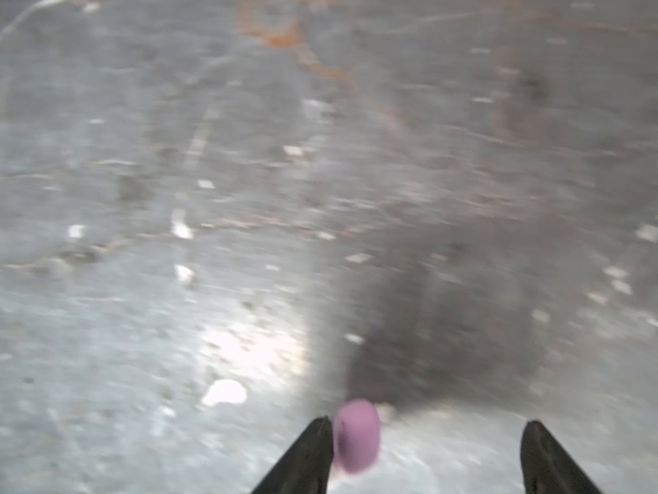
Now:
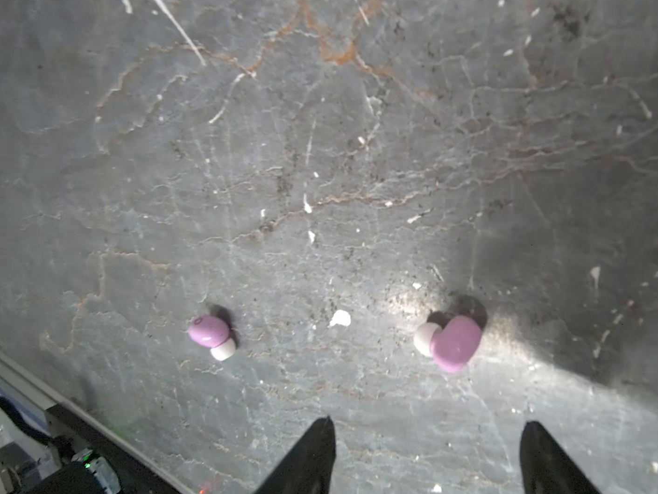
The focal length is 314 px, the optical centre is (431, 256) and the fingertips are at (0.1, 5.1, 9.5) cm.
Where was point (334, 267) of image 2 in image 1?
[222, 318]
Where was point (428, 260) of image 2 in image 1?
[372, 307]
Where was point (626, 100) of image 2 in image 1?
[574, 169]
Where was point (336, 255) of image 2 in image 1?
[227, 301]
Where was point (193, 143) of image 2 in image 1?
out of view
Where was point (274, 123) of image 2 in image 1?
[127, 93]
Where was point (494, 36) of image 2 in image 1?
[470, 79]
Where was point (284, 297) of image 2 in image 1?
[106, 370]
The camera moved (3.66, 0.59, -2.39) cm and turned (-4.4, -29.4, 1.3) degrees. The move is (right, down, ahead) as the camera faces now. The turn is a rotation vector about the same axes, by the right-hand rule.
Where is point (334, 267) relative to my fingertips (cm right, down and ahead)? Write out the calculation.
Same point in image 1: (222, 318)
Lens distortion: small
Without the rotation = (222, 318) rotated by (4.4, 29.4, -1.3) degrees = (410, 287)
Parallax in x = 410 - 334 = 76 px
Pixels from centre = 410 - 431 = -21 px
Depth = (focal length × move right - pixels from centre × move ahead) / parallax = (314 × 3.66 - (-21) × (-2.39)) / 76 = (1149.24 - 50.19) / 76 = 1099.05 / 76 = 14.5 cm
Right of the camera = (x - centre x) × depth / focal length = (334 - 431) × 14.5 / 314 = -4.5 cm
Down from the camera = (y - centre y) × depth / focal length = (267 - 256) × 14.5 / 314 = 0.5 cm
From the fingertips = (right, down, depth) - fingertips = (-4.5, 0.5, 14.5) - (0.1, 5.1, 9.5) = (-4.6, -4.6, 5.0) cm
Between the fingers? no
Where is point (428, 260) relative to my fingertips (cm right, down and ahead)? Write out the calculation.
Same point in image 1: (372, 307)
Lens distortion: small
Without the rotation = (372, 307) rotated by (4.4, 29.4, -1.3) degrees = (538, 283)
Parallax in x = 538 - 428 = 110 px
Pixels from centre = 538 - 431 = 107 px
Depth = (focal length × move right - pixels from centre × move ahead) / parallax = (314 × 3.66 - 107 × (-2.39)) / 110 = (1149.24 - (-255.73)) / 110 = 1404.97 / 110 = 12.8 cm
Right of the camera = (x - centre x) × depth / focal length = (428 - 431) × 12.8 / 314 = -0.1 cm
Down from the camera = (y - centre y) × depth / focal length = (260 - 256) × 12.8 / 314 = 0.2 cm
From the fingertips = (right, down, depth) - fingertips = (-0.1, 0.2, 12.8) - (0.1, 5.1, 9.5) = (-0.2, -4.9, 3.3) cm
Between the fingers? no
